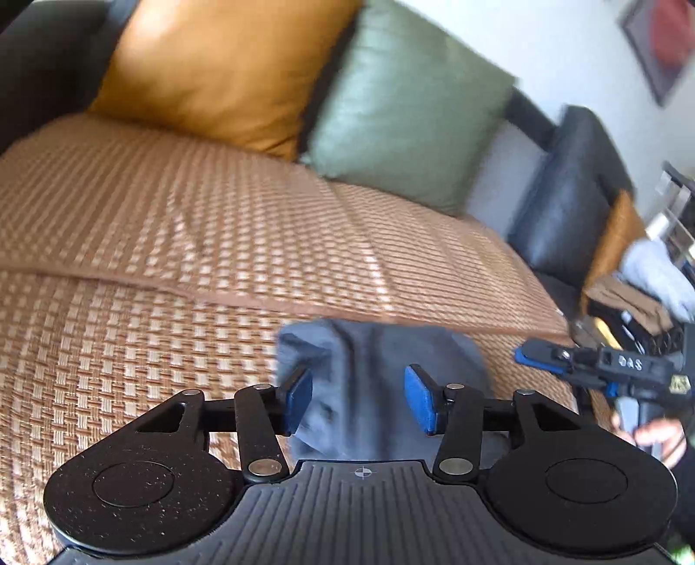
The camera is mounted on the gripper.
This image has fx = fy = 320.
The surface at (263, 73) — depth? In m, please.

0.427 metres

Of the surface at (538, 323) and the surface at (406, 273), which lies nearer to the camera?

The surface at (406, 273)

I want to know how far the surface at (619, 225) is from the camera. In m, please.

0.774 metres

